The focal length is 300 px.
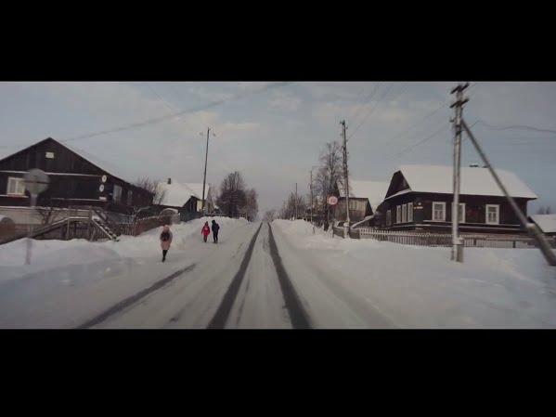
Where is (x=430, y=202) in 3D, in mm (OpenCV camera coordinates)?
(14504, -526, 27956)

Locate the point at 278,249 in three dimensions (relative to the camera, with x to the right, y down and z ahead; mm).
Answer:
(13, 2489, 18061)

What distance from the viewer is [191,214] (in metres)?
48.3

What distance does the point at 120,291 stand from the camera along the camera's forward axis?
6987 mm

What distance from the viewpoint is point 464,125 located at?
9.11 m

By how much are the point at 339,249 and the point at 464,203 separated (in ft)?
53.8

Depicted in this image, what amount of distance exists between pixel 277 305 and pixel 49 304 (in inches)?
170

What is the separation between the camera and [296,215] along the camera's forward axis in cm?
7453

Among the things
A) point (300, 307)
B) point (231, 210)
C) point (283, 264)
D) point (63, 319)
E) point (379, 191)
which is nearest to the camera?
point (63, 319)

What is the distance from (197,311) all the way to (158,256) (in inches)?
357

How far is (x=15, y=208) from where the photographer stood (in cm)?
1691

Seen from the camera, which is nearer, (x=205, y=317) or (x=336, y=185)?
(x=205, y=317)

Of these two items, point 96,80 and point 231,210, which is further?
point 231,210

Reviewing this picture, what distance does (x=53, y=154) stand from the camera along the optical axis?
18.7 metres

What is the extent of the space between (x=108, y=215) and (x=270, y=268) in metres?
15.9

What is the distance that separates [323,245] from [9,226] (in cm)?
1861

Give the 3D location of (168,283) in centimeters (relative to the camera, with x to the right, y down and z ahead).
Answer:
(-296, 203, 808)

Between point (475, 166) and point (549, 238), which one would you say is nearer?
point (549, 238)

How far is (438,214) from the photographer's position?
27.9 metres

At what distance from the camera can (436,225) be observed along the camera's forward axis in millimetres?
27536

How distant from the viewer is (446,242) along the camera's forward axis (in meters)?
20.2

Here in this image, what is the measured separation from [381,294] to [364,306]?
1.24 meters

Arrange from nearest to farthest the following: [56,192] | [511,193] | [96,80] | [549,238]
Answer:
[96,80] → [549,238] → [56,192] → [511,193]
